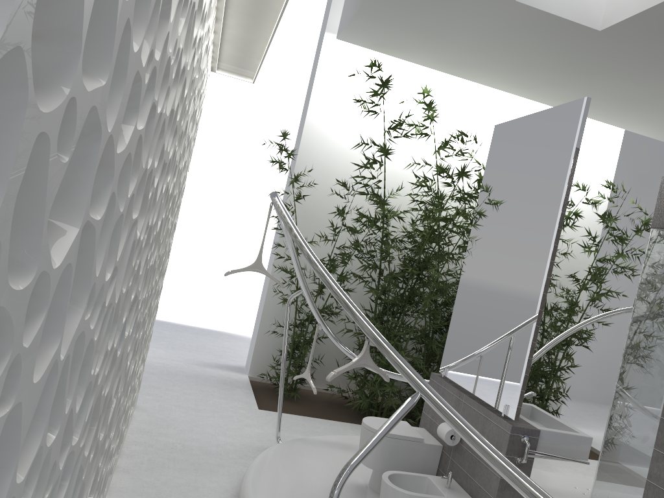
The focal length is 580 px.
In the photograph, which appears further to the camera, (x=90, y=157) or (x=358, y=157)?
(x=358, y=157)

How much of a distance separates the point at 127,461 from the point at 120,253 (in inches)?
122

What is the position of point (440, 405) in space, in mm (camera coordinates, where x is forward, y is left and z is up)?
(2270, -429, -618)

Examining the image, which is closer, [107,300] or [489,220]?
[107,300]

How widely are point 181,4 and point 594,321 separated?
5368 mm

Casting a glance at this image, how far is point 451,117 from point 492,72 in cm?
140

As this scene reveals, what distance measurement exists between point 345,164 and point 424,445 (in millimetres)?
4078

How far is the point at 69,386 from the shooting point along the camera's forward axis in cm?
122

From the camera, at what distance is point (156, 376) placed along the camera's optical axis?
246 inches

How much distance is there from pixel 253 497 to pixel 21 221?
3347 mm

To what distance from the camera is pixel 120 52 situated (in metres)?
0.97

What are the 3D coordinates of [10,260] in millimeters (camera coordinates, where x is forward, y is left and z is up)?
(668, 373, -13)

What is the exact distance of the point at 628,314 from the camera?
10970mm

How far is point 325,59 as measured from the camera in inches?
282

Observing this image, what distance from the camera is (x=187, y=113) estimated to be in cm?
309

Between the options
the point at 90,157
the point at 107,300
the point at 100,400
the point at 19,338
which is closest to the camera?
the point at 19,338

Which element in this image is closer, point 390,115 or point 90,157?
point 90,157

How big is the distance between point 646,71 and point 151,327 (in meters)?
4.98

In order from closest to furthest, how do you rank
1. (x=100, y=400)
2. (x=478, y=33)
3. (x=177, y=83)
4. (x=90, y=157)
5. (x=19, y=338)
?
(x=19, y=338) → (x=90, y=157) → (x=100, y=400) → (x=177, y=83) → (x=478, y=33)

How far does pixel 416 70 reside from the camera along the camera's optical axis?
7428 mm

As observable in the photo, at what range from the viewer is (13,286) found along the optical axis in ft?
2.06

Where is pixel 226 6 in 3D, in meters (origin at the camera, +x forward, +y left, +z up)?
(3.73, 0.68, 1.57)

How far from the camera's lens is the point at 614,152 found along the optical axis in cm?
816
